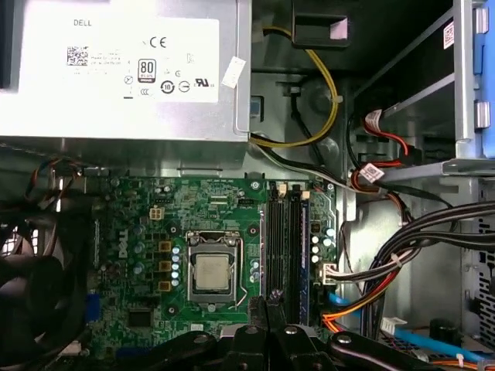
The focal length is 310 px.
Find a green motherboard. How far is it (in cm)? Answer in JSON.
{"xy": [184, 254], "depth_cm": 28.8}
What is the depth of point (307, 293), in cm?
27.5
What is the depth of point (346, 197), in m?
0.301
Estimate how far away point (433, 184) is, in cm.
25.6
